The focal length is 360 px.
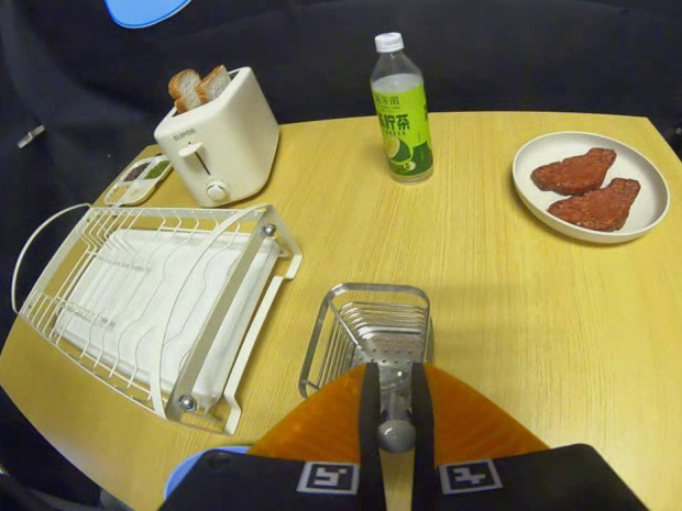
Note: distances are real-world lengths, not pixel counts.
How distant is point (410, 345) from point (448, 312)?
55 mm

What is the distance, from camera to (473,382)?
0.26m

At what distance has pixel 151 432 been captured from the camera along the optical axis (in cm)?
30.1

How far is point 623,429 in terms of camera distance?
0.18 m

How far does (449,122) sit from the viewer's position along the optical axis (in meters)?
0.51

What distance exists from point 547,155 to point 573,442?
380mm

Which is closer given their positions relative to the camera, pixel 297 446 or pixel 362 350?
pixel 297 446

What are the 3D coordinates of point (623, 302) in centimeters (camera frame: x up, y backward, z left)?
(-5.7, -25.0, -25.0)

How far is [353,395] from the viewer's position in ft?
0.40

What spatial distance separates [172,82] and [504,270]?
0.52 metres

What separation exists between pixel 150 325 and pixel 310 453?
383 mm

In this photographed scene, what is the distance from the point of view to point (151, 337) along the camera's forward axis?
0.38 meters

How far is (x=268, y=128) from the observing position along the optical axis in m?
0.54

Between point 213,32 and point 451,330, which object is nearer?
point 451,330

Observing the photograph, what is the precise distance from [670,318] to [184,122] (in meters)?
0.60

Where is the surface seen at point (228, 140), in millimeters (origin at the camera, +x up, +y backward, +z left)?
(164, -425, 149)

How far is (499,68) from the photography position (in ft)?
1.69

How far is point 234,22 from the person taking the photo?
519mm

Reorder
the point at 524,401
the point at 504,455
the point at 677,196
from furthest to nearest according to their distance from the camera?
the point at 677,196 > the point at 524,401 > the point at 504,455

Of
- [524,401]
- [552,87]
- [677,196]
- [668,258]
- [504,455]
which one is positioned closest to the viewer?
[504,455]

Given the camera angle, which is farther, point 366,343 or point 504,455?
point 366,343

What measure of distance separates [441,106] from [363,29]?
0.743 feet

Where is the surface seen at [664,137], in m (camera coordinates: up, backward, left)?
(0.303, -0.542, -0.747)
